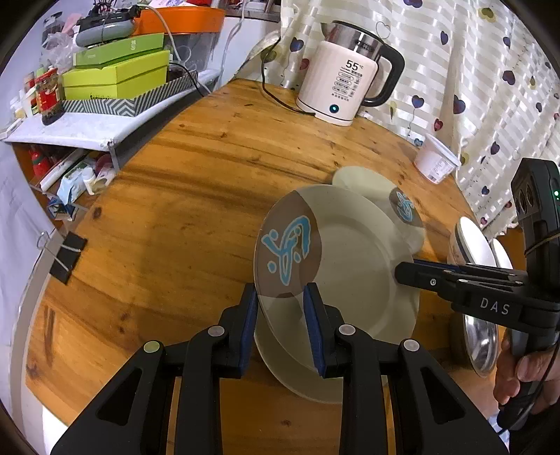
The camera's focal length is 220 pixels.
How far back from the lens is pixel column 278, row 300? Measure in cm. It's roughly 12.1cm from the lens.
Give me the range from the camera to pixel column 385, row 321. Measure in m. Roughly 0.150m from the viewpoint.
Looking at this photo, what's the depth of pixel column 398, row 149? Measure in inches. Roughly 18.6in.
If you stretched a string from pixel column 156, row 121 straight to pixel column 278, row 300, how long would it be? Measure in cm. Straight line: 43.2cm.
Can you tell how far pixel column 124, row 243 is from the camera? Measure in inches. Roughly 6.3in.
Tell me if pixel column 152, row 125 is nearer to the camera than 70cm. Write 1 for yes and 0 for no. 1
